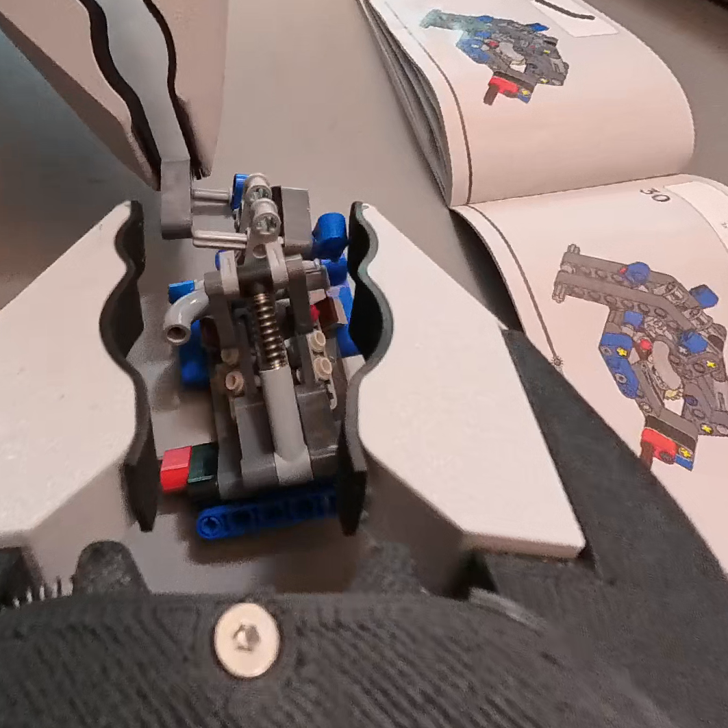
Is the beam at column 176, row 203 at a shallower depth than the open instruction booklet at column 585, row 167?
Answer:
Yes
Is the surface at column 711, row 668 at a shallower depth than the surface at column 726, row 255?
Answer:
Yes
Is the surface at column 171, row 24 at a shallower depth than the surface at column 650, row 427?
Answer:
Yes
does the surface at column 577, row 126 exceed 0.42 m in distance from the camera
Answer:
No
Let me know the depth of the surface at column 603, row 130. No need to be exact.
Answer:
Around 0.23 m.
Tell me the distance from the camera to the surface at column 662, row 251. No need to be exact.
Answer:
The depth is 0.22 m.
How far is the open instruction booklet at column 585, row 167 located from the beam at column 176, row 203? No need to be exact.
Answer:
I get 0.17 m.
